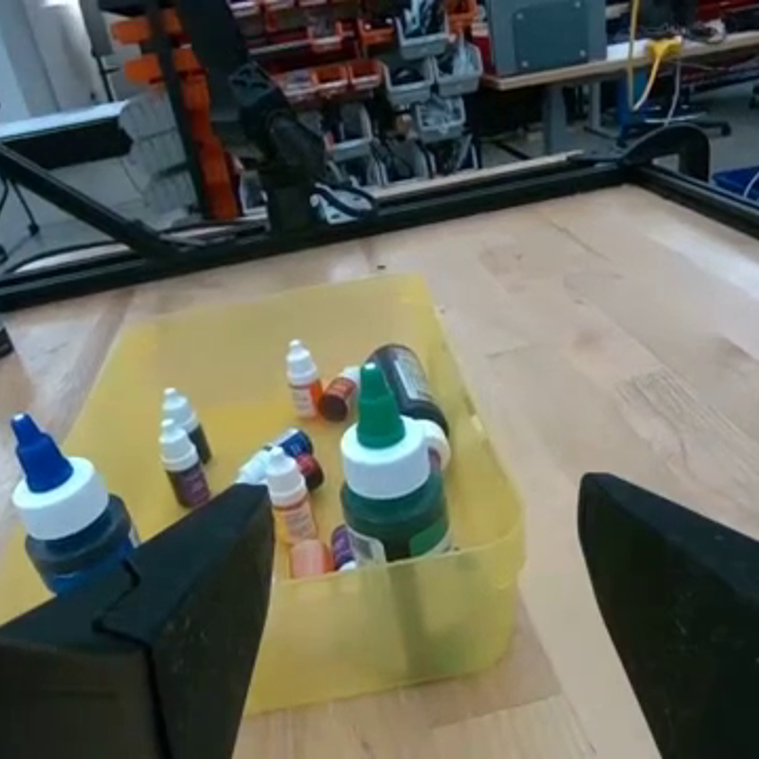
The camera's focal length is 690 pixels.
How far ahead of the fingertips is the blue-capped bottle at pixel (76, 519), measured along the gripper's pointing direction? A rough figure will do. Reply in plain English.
That'd be 0.08 metres.

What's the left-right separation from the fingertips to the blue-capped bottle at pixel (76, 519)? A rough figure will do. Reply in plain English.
0.10 metres to the left to line up with the blue-capped bottle at pixel (76, 519).

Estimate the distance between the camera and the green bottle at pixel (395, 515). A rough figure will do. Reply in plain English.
Maybe 0.19 metres.

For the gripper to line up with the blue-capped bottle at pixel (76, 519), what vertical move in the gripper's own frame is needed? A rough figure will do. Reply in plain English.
0.06 metres down in the wrist view.

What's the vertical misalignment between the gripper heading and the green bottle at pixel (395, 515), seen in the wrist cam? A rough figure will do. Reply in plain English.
Target offset 0.05 metres down.

